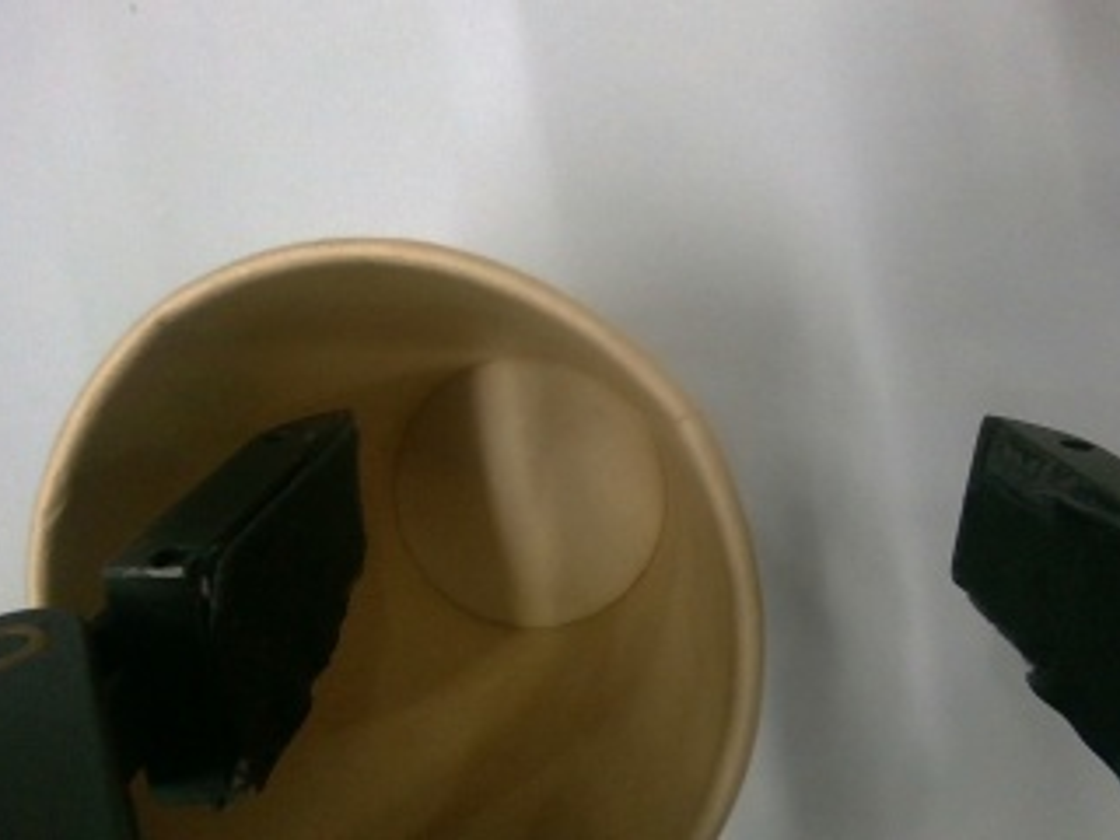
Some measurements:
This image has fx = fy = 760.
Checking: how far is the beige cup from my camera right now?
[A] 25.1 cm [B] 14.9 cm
B
